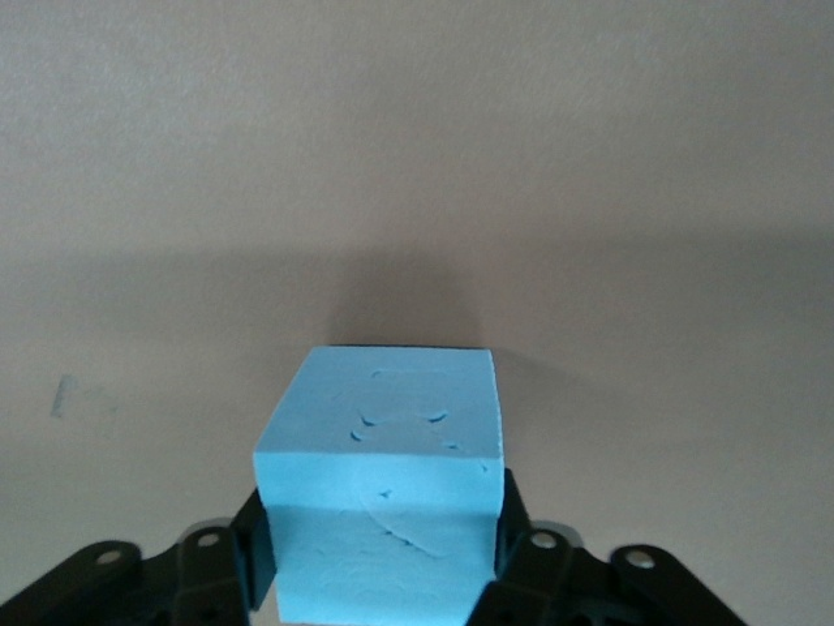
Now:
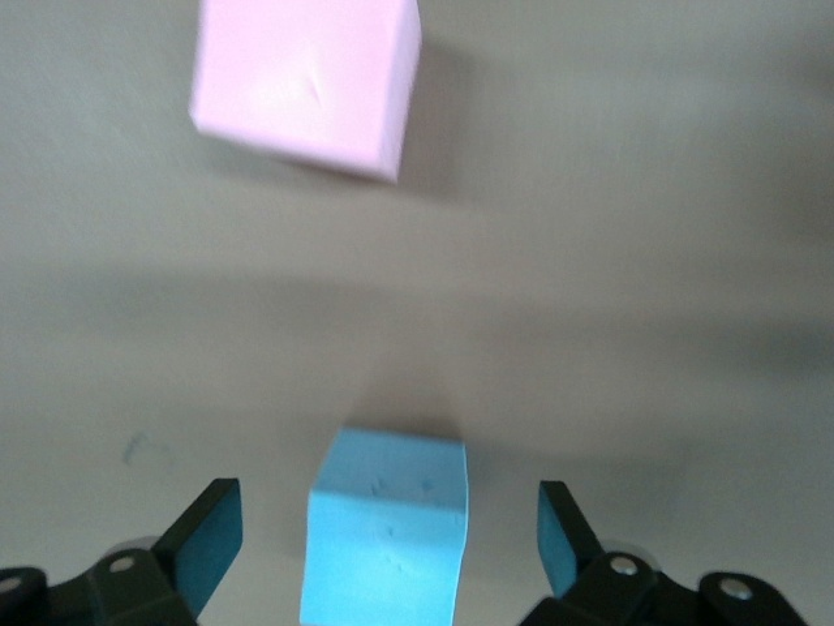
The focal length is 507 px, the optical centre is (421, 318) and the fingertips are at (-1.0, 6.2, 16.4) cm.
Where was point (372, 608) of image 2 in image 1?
[378, 598]
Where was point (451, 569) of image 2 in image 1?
[484, 538]
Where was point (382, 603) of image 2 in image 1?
[390, 593]
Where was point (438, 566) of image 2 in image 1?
[464, 535]
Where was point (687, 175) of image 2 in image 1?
out of view
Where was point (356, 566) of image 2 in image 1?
[344, 545]
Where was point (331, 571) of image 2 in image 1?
[311, 555]
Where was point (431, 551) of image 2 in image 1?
[451, 514]
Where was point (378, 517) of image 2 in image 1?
[364, 476]
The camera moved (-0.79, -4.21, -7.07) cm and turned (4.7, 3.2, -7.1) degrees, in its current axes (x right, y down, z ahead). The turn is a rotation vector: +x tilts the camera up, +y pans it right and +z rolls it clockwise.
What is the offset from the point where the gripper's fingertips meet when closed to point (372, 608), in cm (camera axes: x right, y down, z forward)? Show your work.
Same point in image 1: (378, 598)
Lens distortion: small
Corrected for the turn = (378, 598) rotated by (-4.7, -3.2, 7.1) degrees = (307, 648)
Parallax in x = 307 - 372 = -65 px
Pixels from centre = 307 - 421 = -114 px
Depth = (focal length * move right - pixels from centre * move ahead) / parallax = (507 * (-0.79) - (-114) * (-7.07)) / (-65) = (-400.53 - 805.98) / (-65) = -1206.51 / (-65) = 18.6 cm
Right of the camera = (x - centre x) * depth / focal length = (372 - 421) * 18.6 / 507 = -1.8 cm
Down from the camera = (y - centre y) * depth / focal length = (608 - 318) * 18.6 / 507 = 10.6 cm
From the fingertips = (right, down, depth) - fingertips = (-1.8, 10.6, 18.6) - (-1.0, 6.2, 16.4) = (-0.8, 4.4, 2.2) cm
Between the fingers? no
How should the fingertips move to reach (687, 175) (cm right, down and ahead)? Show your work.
Same point in image 1: out of view, so can't triangulate
Estimated depth: about 21.3 cm
Right of the camera: about 11.3 cm
Down from the camera: about -6.1 cm
From the fingertips = (right, down, depth) - fingertips = (11.3, -6.1, 21.3) - (-1.0, 6.2, 16.4) = (12.3, -12.3, 4.9) cm
Between the fingers? no
